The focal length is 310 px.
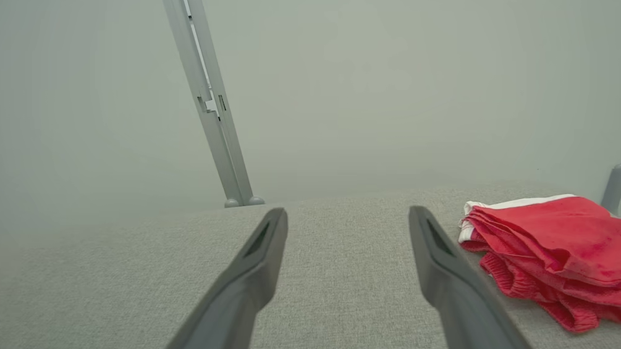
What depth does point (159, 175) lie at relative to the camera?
82.0 centimetres

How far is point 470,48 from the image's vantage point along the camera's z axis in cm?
63.0

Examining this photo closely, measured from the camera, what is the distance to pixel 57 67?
73.2 cm

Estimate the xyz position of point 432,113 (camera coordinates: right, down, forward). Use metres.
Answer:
(0.282, -0.141, 0.690)

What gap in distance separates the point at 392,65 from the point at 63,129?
0.803 metres

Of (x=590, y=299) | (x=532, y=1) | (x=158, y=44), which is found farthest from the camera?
(x=158, y=44)

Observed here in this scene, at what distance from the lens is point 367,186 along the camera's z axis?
0.775 metres

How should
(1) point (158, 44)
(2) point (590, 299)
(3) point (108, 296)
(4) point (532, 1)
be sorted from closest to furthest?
(2) point (590, 299) → (3) point (108, 296) → (4) point (532, 1) → (1) point (158, 44)

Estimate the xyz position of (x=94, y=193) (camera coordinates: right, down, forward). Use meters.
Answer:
(-0.576, 0.053, 0.856)

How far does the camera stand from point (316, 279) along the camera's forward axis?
11.88 inches

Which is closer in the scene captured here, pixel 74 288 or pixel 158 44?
pixel 74 288

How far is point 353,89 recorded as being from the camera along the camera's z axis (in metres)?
0.688

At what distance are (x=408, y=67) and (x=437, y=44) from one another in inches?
2.91

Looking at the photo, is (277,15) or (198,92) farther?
(198,92)

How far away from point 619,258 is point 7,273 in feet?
2.210

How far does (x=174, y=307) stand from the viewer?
297 mm

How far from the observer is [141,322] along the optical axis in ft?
0.941

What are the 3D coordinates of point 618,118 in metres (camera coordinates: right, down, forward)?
(0.728, -0.135, 0.649)

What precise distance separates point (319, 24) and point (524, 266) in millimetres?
591

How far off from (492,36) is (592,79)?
25.8cm

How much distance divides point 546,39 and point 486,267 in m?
0.607

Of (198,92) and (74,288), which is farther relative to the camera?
(198,92)

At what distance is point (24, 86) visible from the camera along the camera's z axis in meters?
0.755
